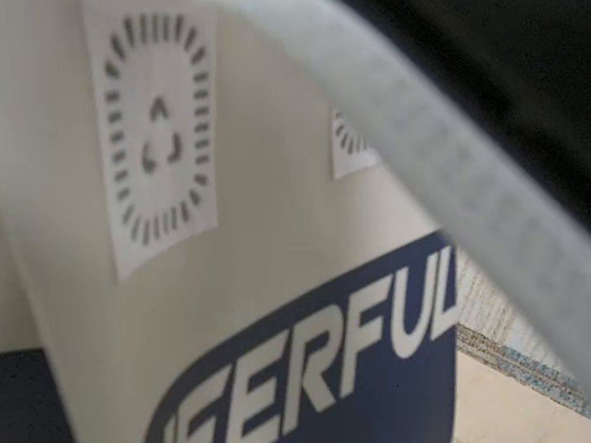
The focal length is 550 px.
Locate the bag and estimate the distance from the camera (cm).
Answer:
(274, 433), 9.4 cm

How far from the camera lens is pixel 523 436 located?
0.40 meters

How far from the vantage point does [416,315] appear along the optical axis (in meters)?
0.13

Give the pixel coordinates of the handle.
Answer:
(484, 199)

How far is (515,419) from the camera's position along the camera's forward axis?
1.372 ft

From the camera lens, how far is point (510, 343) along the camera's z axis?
21.50 inches

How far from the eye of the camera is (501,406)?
42.8 cm
